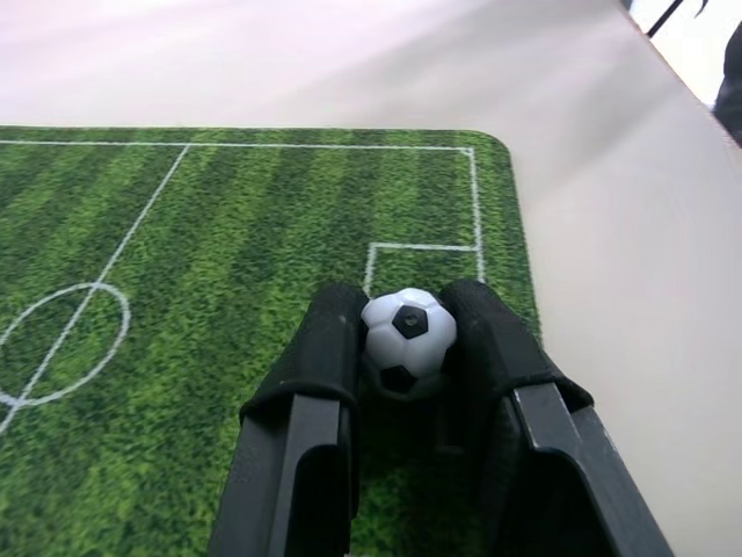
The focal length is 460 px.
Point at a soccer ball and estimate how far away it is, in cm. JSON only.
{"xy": [410, 335], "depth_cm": 8.1}
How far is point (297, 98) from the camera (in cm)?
20.0
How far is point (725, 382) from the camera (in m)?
0.095
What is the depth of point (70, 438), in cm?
9.8
